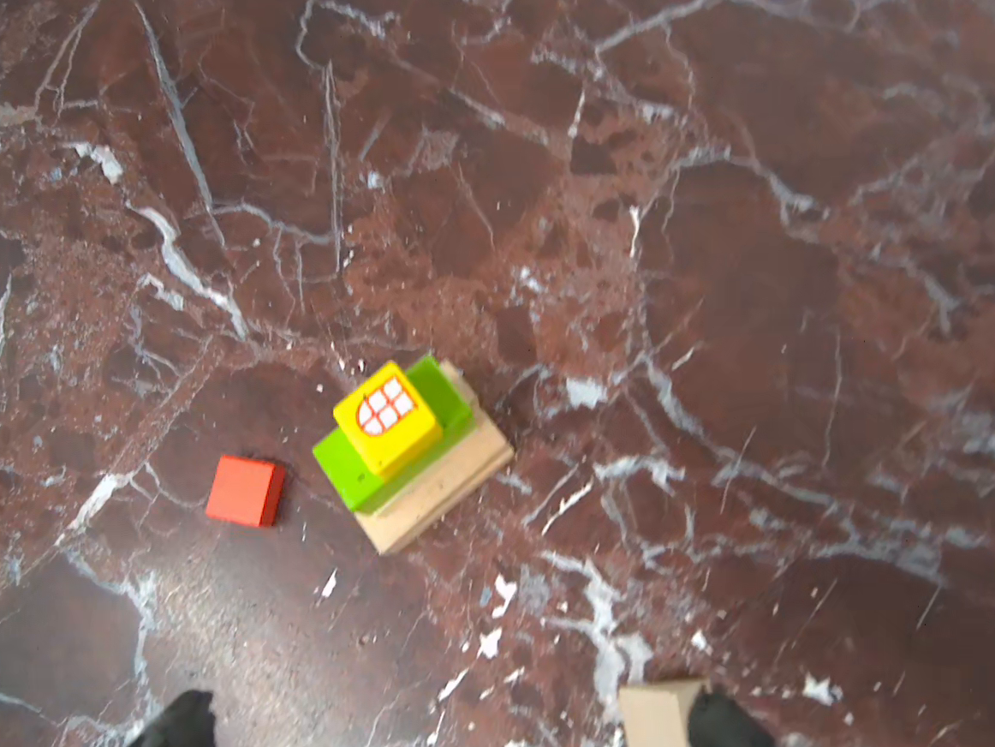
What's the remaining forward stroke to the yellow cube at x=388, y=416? roughly 123 millimeters
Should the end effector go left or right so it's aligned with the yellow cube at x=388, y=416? left
